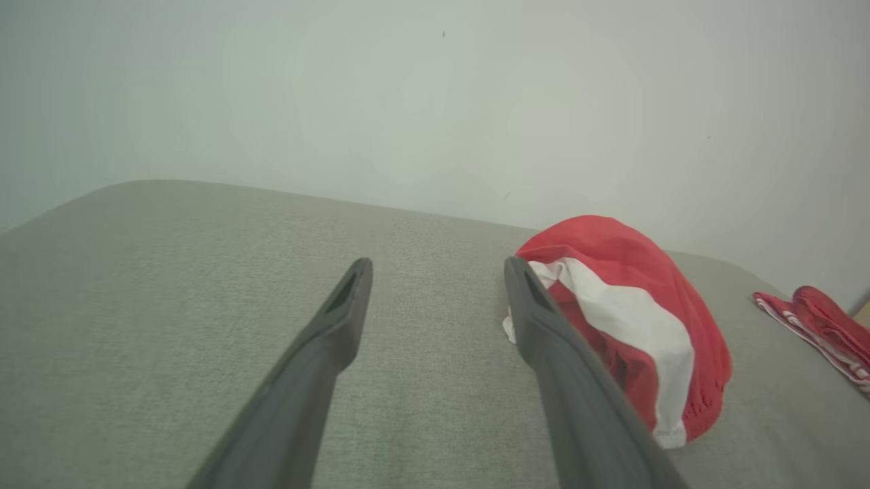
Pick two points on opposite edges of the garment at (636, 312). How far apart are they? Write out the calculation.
Physical size: about 17.7 cm
Endpoints: (566, 220), (717, 419)
Size in pixels = sqrt((717 - 566)^2 + (419 - 220)^2) = 250 px
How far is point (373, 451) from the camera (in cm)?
18.0
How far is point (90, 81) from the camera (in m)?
0.48
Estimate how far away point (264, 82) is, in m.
0.51
